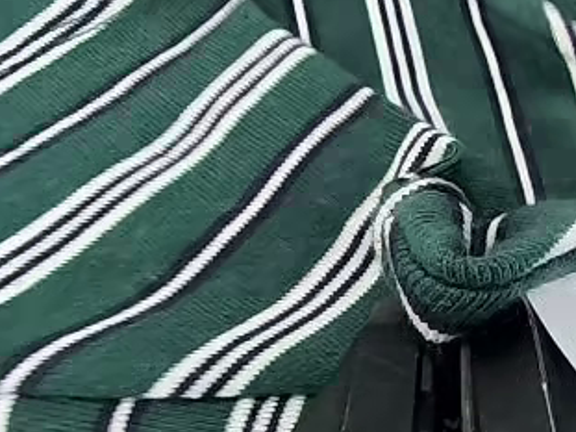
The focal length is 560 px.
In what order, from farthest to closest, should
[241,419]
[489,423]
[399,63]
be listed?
[399,63], [241,419], [489,423]

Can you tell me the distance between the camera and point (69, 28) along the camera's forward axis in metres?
0.175

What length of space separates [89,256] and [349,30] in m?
0.090

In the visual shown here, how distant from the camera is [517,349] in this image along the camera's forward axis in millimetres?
62

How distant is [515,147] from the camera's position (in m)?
0.136

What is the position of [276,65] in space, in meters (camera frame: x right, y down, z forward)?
(-0.002, -0.041, 0.162)

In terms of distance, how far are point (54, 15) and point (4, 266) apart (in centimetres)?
7.4

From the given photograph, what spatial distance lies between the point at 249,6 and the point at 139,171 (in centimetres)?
6.3

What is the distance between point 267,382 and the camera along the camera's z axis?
0.115 m

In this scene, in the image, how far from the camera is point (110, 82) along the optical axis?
0.536 feet

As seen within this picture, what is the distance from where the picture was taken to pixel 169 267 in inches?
5.28

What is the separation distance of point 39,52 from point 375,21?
9.0cm

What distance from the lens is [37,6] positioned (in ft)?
0.595

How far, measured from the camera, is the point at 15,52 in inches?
6.90

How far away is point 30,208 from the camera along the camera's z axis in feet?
0.496

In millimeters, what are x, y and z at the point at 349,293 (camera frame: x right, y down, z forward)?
(13, 16, 118)

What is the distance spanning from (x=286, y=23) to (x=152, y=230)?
0.248ft

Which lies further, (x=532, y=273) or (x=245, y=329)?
(x=245, y=329)

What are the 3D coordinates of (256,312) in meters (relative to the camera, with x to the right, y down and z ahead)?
(-0.007, 0.021, 0.123)

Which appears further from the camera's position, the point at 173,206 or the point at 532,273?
the point at 173,206

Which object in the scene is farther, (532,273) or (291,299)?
(291,299)

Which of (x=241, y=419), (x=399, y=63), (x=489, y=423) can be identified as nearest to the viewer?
(x=489, y=423)
